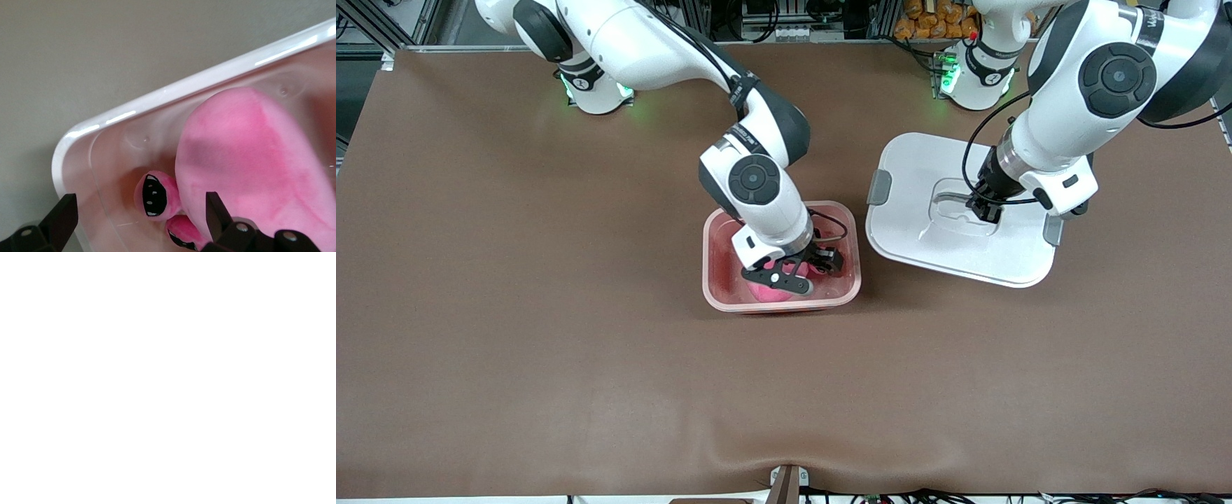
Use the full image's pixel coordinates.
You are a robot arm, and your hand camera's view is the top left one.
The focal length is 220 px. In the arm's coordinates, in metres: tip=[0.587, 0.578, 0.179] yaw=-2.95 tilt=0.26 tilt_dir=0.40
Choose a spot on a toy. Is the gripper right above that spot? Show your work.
Toy: at (251, 156)
Where the gripper would land: (177, 138)
Gap right in the picture ≈ 0.082 m
Gap up in the picture ≈ 0.022 m, after correcting for the viewing angle (in raw pixels, the point is below the landing spot)
Picture right, in the arm's axes = (cos(yaw), sin(yaw)) = (cos(-2.95), sin(-2.95)) = (-0.982, -0.190)
Picture up, in the arm's axes = (-sin(yaw), cos(yaw)) = (0.190, -0.982)
Move = gap right * picture right + gap up * picture up = 0.082 * (-0.982, -0.190) + 0.022 * (0.190, -0.982) = (-0.076, -0.037) m
New position = tip + move = (0.587, 0.578) + (-0.076, -0.037) = (0.511, 0.541) m
Length of the move = sqrt((-0.076)^2 + (-0.037)^2) = 0.085 m
Lined up (within 0.02 m)? 0.085 >= 0.02, so no
